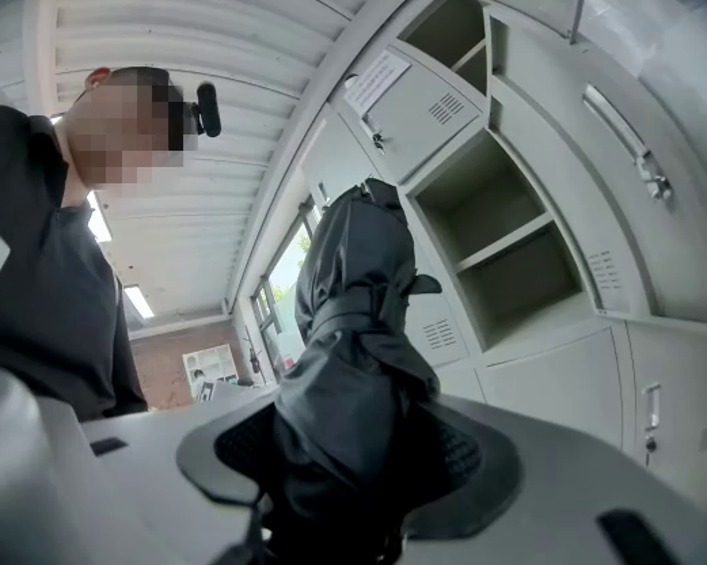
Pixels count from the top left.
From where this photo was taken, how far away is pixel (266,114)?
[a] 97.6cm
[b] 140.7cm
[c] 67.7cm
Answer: [b]
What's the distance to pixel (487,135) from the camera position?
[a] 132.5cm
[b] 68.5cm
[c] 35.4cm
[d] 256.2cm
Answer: [c]
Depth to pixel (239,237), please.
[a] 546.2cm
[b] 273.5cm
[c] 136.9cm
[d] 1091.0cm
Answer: [b]
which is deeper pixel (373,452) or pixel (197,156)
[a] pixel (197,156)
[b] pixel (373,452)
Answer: [a]
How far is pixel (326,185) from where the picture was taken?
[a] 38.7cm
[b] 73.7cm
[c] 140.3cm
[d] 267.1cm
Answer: [b]
